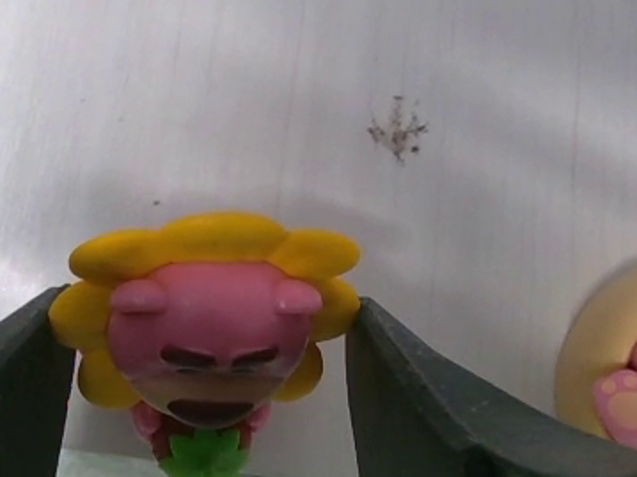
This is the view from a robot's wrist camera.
From the lens, point 570,344 is about 18 centimeters away.
In the real scene, point 206,125 and point 495,57 are separated by 8 centimeters, point to point.
How much farther point 226,144 is than point 442,398 from the camera: 9 centimeters.
Taking depth into account, point 226,144 and point 570,344 are 10 centimeters apart.
The image puts point 534,38 at a depth of 20 centimeters.
From the lens, point 23,435 is about 10 centimeters away.
From where the picture was taken, point 495,57 is about 20 centimeters away.
distance from point 23,435 to point 442,398 is roughly 6 centimeters
